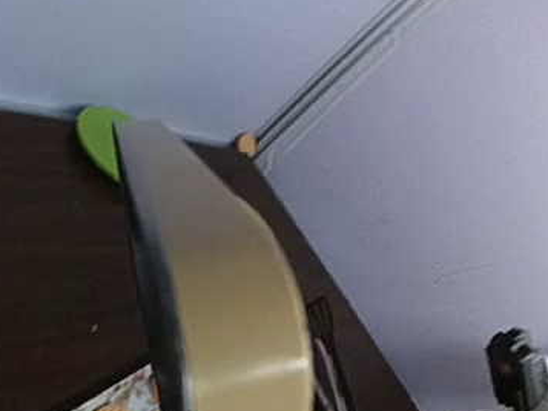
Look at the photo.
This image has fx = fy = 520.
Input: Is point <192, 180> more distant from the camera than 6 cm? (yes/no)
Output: Yes
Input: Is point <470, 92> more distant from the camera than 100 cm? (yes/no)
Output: No
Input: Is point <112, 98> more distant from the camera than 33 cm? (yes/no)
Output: Yes
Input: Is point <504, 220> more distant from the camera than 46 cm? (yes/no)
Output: Yes
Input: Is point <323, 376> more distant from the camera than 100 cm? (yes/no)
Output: No
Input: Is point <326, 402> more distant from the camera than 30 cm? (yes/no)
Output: Yes
